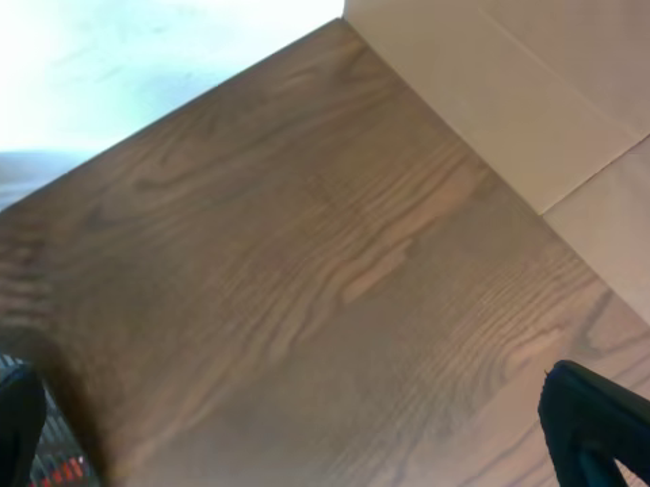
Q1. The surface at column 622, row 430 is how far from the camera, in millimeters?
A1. 74

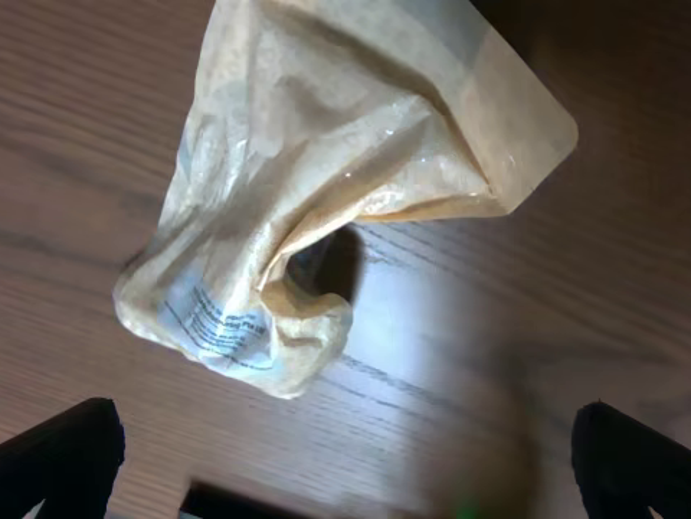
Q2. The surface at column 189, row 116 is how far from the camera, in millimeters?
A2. 220

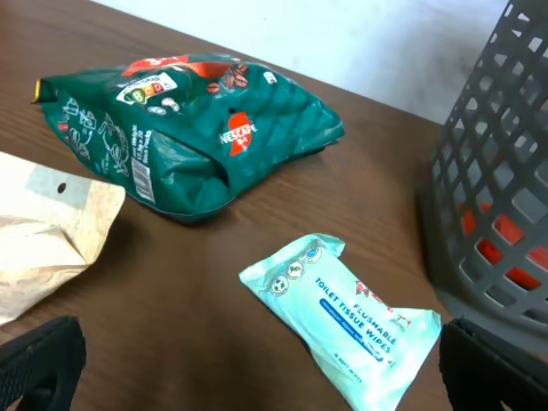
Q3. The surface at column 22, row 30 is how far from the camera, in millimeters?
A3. 455

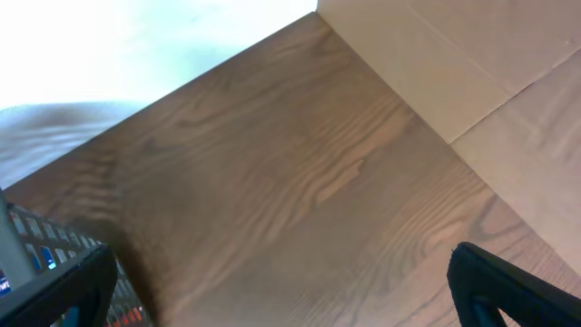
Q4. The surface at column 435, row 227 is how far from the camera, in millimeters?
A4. 513

